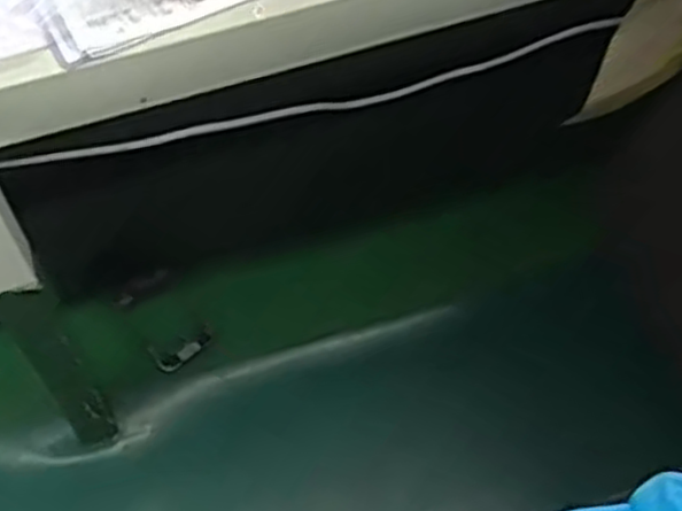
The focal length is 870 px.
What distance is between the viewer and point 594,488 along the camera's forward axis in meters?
0.857

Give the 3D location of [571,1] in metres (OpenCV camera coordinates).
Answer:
(0.157, -0.175, 0.655)

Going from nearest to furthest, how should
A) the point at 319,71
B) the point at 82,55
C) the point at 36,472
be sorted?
the point at 82,55, the point at 319,71, the point at 36,472

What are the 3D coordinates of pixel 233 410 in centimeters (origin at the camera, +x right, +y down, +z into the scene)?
(-11.0, 15.8, 87.8)

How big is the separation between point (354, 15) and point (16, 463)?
58.0cm

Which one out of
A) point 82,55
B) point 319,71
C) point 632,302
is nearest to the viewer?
point 82,55

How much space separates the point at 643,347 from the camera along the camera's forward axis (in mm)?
800

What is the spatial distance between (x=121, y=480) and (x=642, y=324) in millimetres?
521

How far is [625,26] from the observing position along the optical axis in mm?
708

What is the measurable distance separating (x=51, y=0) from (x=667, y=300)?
549 millimetres

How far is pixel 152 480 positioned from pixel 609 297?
0.476 m

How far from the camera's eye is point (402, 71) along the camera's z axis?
666 millimetres

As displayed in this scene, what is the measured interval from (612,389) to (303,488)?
313 millimetres

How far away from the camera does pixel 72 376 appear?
75.2cm

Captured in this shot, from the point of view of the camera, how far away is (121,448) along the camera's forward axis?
2.850 ft

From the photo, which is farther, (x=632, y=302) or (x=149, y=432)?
(x=149, y=432)

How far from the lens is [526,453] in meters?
0.864

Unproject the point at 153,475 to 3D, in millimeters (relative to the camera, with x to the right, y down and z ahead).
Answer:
(-195, 229, 879)

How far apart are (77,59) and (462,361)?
47.1 cm

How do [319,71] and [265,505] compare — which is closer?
[319,71]

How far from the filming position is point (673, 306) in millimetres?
780

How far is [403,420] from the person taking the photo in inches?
34.41

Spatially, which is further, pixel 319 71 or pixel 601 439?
pixel 601 439
